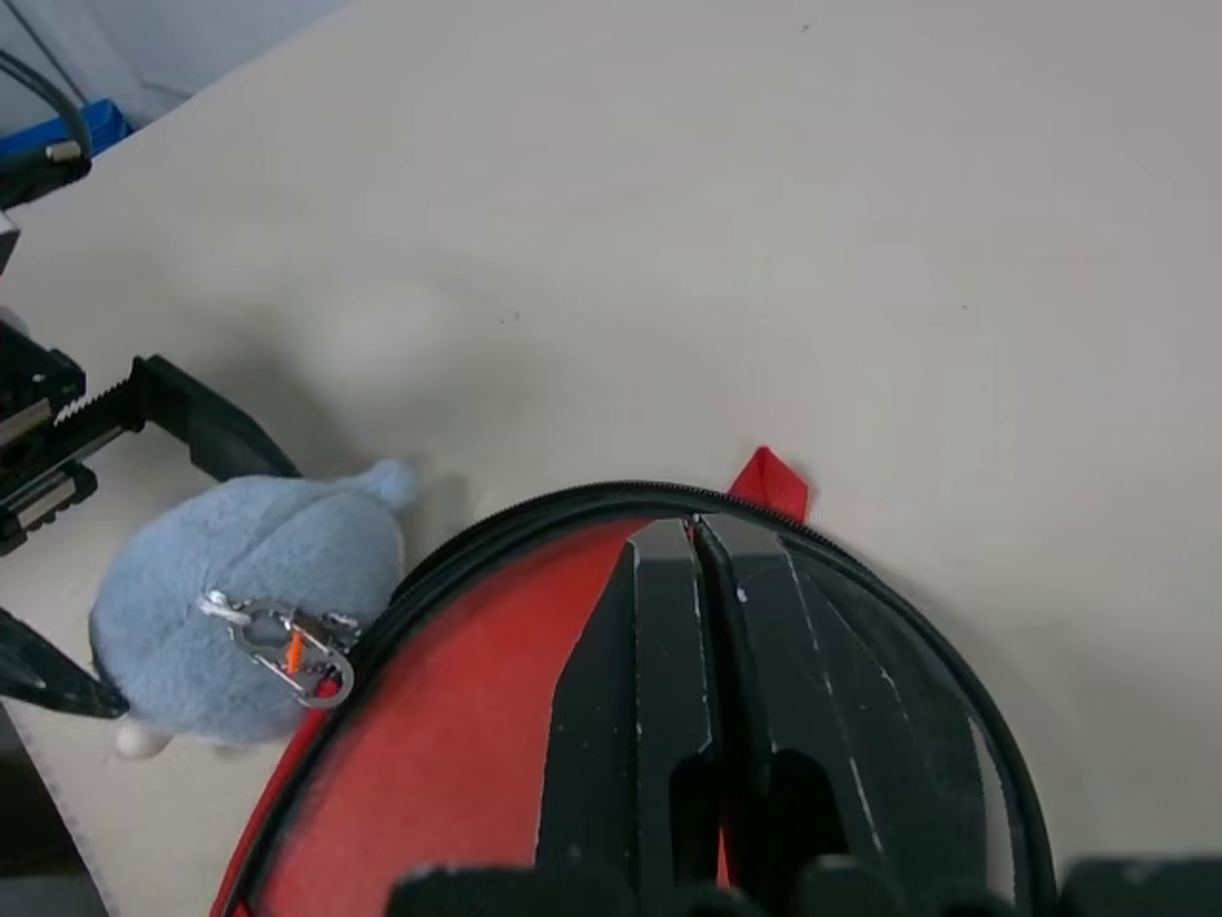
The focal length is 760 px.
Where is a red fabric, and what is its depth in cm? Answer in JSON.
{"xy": [766, 482], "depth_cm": 22.7}
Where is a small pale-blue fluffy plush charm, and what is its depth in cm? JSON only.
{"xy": [312, 545], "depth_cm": 20.4}
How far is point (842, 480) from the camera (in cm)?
22.2
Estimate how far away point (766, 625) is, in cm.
7.0
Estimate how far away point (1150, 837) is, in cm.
15.2
